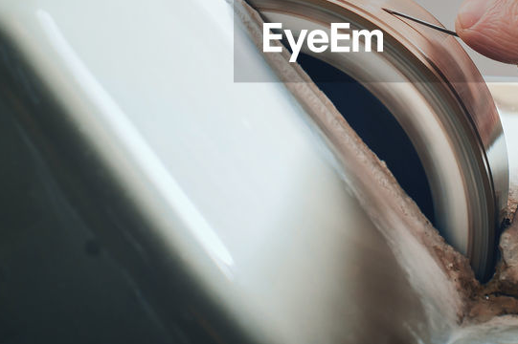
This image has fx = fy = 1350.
- Can you see whether the metal needle at (x=421, y=21) or pixel (x=29, y=180) is farther from the camera?
- the metal needle at (x=421, y=21)
- Find the distance between pixel (x=199, y=238) and the camera.
- around 221mm
- how far the metal needle at (x=421, y=21) from the round metal disc at (x=405, y=89)
- around 25mm
- How far does the camera sit from the round metal disc?
- around 277mm
- From the viewpoint of this shot, is pixel (x=185, y=329) under 130mm away? True or false?
- false
- Depth reading at pixel (x=134, y=268)?
- around 217mm
